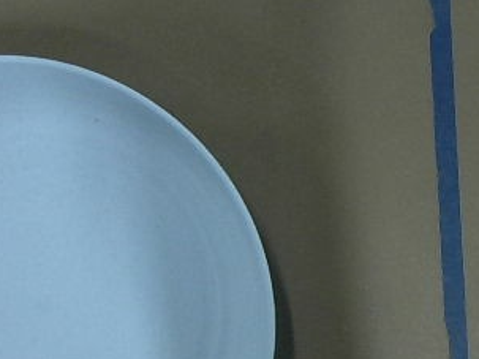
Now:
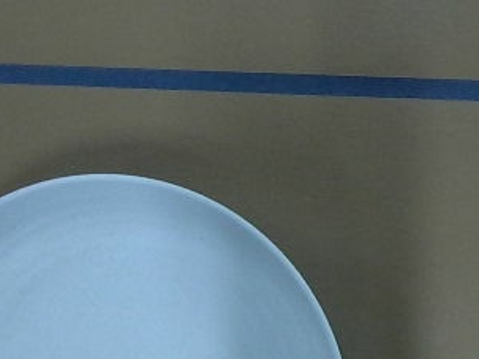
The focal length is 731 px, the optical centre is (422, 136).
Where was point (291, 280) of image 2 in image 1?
[193, 149]
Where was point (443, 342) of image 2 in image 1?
[364, 201]
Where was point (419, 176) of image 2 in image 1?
[321, 31]
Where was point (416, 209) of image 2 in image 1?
[322, 66]
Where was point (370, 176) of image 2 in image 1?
[269, 36]
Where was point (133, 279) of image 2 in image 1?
[32, 169]
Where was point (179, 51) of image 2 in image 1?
out of view
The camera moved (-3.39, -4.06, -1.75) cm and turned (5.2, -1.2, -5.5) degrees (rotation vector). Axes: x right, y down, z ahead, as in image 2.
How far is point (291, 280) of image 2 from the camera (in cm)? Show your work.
Match in image 1: (193, 149)
Lens distortion: small
With the camera's turn undone = (193, 149) rotated by (-5.2, 1.2, 5.5) degrees = (205, 194)
Shift in x = 205 − 291 = -86 px
Pixels from centre = 205 − 422 = -217 px
Depth = (focal length × move right − pixels from centre × move ahead) / shift = (731 × (-3.39) − (-217) × (-1.75)) / (-86) = (-2478.09 − 379.75) / (-86) = -2857.84 / (-86) = 33.2 cm
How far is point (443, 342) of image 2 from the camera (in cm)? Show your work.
Match in image 1: (364, 201)
Lens distortion: small
With the camera's turn undone = (364, 201) rotated by (-5.2, 1.2, 5.5) degrees = (370, 263)
Shift in y = 263 − 342 = -79 px
Pixels from centre = 263 − 136 = 127 px
Depth = (focal length × move down − pixels from centre × move ahead) / shift = (731 × (-4.06) − 127 × (-1.75)) / (-79) = (-2967.86 − (-222.25)) / (-79) = -2745.61 / (-79) = 34.8 cm
